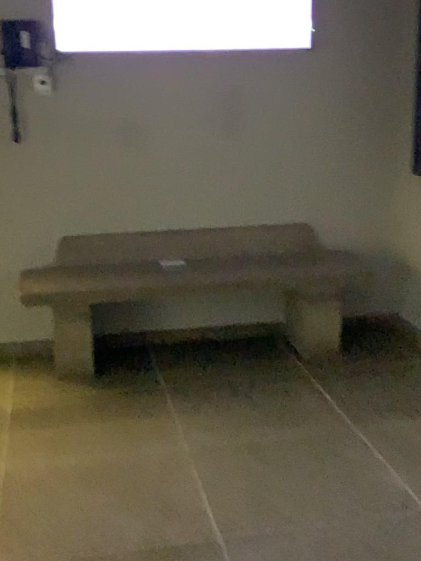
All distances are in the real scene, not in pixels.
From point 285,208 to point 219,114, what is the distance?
1.97 feet

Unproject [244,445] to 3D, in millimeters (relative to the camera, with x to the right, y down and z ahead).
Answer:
(131, 639, 3351)

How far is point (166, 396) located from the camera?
387 centimetres

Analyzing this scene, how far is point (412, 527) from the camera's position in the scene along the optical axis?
2710mm

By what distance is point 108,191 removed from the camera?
4.38 m

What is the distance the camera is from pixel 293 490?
2982mm

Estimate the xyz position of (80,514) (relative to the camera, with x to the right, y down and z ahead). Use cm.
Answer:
(-43, 77, 286)

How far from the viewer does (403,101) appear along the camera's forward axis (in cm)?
449

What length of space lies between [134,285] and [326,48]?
1.57 metres

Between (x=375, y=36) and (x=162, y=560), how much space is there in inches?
116

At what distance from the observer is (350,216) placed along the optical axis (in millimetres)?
4638

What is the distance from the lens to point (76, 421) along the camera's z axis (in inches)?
143

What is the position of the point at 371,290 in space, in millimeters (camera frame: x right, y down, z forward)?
(873, 52, 4708)

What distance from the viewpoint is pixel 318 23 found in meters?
4.35

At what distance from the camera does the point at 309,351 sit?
14.2ft
